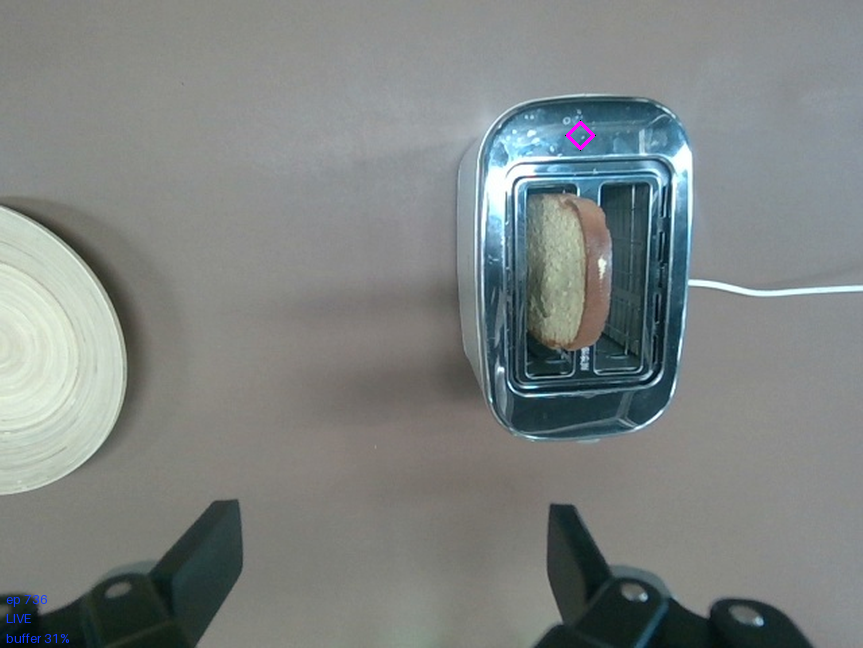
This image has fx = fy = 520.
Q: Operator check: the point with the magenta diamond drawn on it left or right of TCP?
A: right
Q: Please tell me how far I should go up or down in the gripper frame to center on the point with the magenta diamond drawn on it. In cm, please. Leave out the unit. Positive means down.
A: -17
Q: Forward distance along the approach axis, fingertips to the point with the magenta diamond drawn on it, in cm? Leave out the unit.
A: 21
